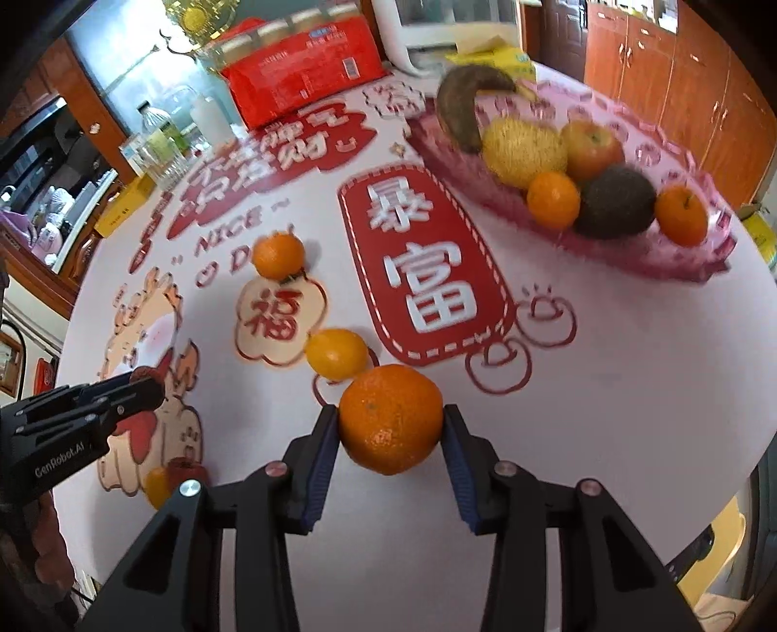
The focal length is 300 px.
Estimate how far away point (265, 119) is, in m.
0.400
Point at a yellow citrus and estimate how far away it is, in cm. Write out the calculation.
Position in the image: (337, 353)
Endpoints: (312, 369), (362, 338)
Size in pixels = sqrt((362 - 312)^2 + (369 - 338)^2) = 59 px
Actual size: about 3.3 cm
Distance = focal length * actual size / size in pixels = 300 * 3.3 / 59 = 16.8 cm
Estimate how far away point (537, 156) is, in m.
0.165
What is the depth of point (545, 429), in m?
0.144
